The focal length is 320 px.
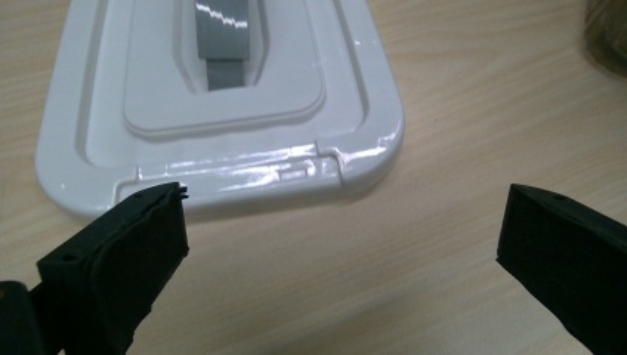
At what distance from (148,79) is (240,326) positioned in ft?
0.413

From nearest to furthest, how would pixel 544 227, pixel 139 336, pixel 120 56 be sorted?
pixel 544 227
pixel 139 336
pixel 120 56

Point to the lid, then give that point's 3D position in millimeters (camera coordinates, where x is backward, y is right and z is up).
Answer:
[224,96], at (-154, -43, 39)

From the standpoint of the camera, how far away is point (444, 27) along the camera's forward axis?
195 millimetres

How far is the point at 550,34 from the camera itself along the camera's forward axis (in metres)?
0.194

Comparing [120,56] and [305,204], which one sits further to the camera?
[120,56]

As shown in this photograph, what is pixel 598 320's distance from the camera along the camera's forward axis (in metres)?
0.061

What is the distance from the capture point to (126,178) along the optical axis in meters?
0.133

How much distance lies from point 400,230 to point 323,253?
0.113 ft

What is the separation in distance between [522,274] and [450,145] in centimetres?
9.1

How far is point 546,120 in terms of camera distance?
0.539 feet

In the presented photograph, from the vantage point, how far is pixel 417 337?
11.8 centimetres

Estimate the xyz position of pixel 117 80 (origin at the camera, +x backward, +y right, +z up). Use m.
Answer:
(-0.164, -0.101, 0.050)

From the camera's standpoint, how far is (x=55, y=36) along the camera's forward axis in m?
0.189

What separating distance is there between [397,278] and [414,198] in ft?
0.120

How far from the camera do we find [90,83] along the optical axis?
0.161 m

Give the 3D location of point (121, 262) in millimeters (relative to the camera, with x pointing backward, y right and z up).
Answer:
(-61, -37, -16)

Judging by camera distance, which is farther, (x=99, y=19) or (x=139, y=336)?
(x=99, y=19)
